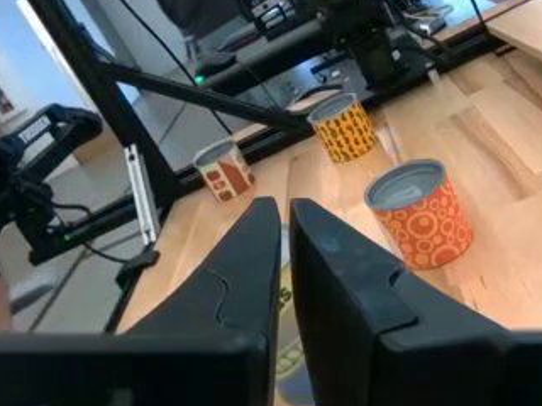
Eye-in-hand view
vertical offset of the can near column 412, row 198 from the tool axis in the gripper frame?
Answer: down 13.9cm
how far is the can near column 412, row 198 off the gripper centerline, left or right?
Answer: right 11.9cm
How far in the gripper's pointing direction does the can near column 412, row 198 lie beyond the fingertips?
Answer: 26.5cm
